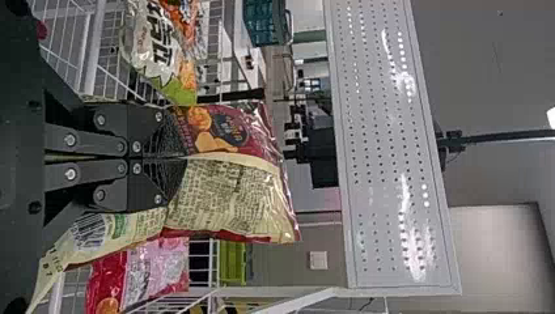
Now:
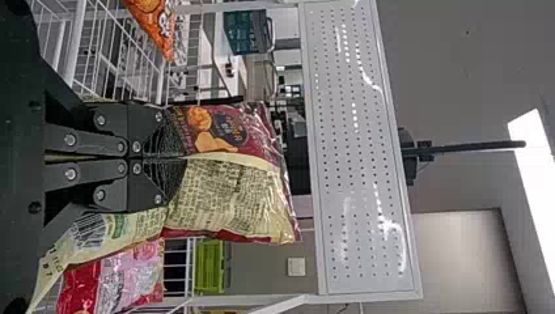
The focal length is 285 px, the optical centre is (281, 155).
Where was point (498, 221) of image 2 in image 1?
[535, 216]
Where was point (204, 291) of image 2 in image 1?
[228, 282]
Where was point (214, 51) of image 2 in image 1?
[233, 43]
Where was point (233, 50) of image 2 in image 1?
[253, 41]
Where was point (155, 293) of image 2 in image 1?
[181, 282]
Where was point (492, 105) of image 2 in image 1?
[530, 91]
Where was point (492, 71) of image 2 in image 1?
[530, 54]
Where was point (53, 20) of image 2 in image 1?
[78, 13]
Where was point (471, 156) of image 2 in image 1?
[505, 146]
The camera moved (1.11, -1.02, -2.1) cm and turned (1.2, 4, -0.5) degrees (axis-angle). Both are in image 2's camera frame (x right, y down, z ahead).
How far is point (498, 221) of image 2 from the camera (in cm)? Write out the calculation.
Same point in image 1: (535, 216)
Lens distortion: small
Without the rotation = (535, 216) rotated by (-1.2, -4, 0.5) degrees = (502, 221)
Parallax in x = 502 - 498 = 4 px, too small to triangulate
Depth ≈ 207.3 cm
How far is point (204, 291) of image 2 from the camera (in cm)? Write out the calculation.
Same point in image 1: (228, 282)
Lens distortion: small
Without the rotation = (228, 282) rotated by (-1.2, -4, 0.5) degrees = (205, 291)
Parallax in x = 205 - 204 = 1 px, too small to triangulate
Depth ≈ 183.4 cm
